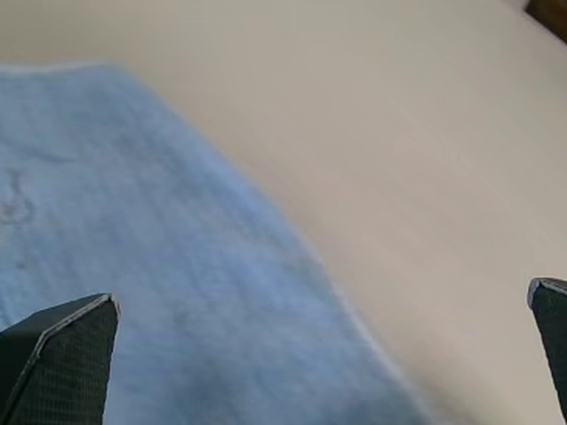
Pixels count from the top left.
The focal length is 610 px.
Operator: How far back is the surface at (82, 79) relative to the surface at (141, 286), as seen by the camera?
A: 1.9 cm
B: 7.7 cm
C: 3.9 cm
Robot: B: 7.7 cm
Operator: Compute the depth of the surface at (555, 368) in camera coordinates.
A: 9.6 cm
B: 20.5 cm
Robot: A: 9.6 cm
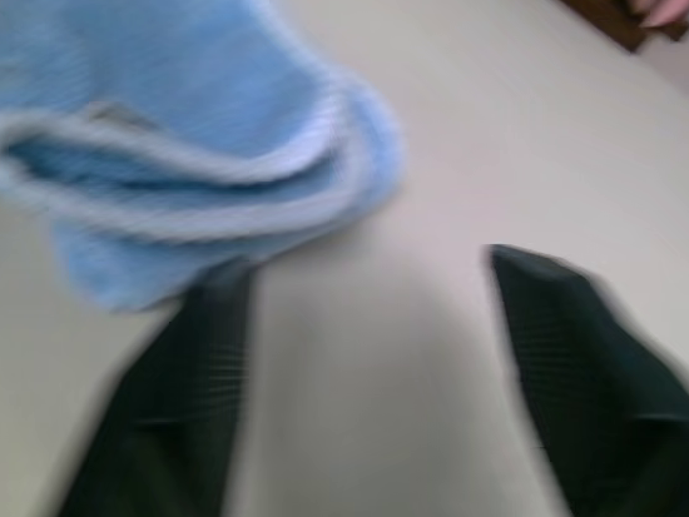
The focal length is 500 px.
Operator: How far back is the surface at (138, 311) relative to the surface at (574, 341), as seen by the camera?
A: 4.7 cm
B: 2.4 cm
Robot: A: 4.7 cm
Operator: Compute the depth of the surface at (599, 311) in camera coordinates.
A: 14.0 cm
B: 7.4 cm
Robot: B: 7.4 cm
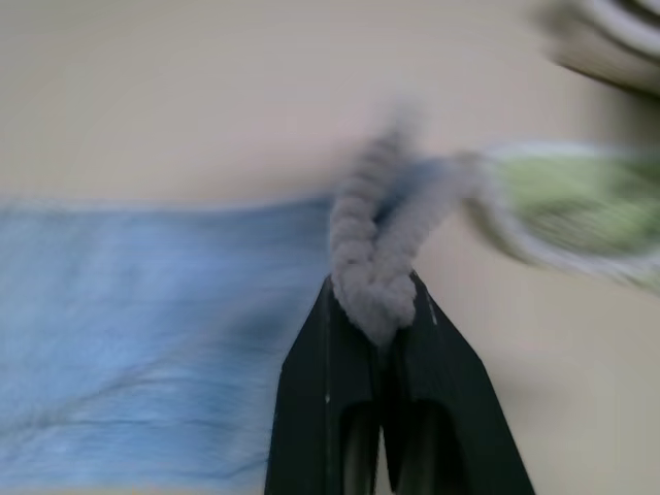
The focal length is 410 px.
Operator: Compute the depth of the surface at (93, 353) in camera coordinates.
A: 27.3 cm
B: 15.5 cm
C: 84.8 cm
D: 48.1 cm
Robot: B: 15.5 cm
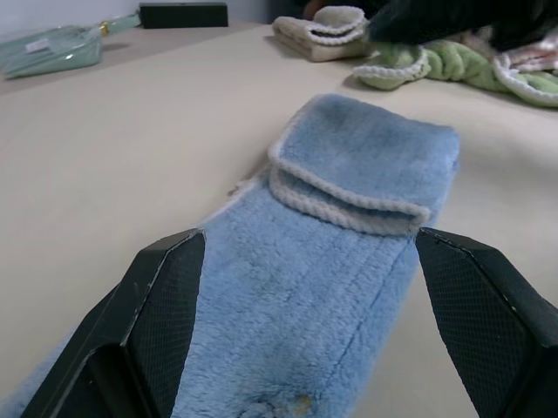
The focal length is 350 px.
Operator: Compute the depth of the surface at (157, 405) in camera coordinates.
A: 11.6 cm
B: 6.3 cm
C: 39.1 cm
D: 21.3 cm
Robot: B: 6.3 cm
